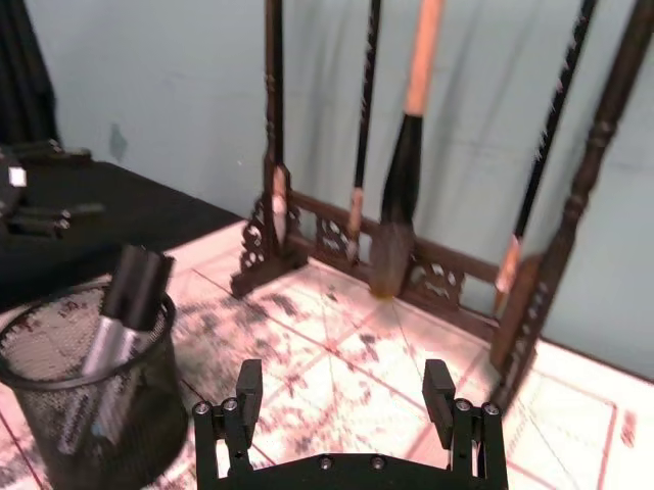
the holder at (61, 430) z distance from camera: 19.6 cm
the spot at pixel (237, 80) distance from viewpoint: 52.0 cm
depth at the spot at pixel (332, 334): 37.8 cm
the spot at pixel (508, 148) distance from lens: 34.5 cm
